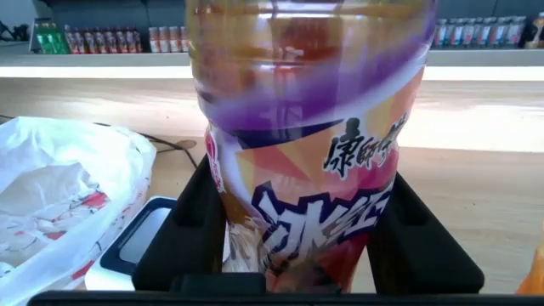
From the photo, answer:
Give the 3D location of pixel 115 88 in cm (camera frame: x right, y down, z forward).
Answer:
(-34.7, -14.4, 62.6)

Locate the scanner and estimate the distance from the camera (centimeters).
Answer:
(127, 246), 26.9 centimeters

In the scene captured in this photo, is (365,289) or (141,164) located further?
(141,164)

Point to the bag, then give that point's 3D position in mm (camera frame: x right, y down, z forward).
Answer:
(59, 195), at (-343, 71, 455)

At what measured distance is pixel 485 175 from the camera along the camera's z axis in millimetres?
462

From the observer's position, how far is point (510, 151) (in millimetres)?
517

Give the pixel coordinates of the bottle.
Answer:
[310,144]

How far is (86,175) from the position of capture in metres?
0.47

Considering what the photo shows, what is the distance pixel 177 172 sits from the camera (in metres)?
0.51

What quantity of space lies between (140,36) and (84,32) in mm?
331

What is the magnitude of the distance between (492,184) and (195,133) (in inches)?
22.35

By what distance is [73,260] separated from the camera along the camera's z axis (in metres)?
0.30

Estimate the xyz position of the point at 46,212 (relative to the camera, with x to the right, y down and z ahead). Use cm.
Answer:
(-34.1, 9.2, 42.5)

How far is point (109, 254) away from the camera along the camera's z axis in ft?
0.86

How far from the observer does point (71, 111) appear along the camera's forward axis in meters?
0.69

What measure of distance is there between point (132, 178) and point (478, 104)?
1.912 feet

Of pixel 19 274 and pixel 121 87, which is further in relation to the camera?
pixel 121 87

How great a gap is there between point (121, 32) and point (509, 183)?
212.5 centimetres

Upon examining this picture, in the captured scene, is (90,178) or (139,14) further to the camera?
(139,14)

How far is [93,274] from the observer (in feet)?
0.81
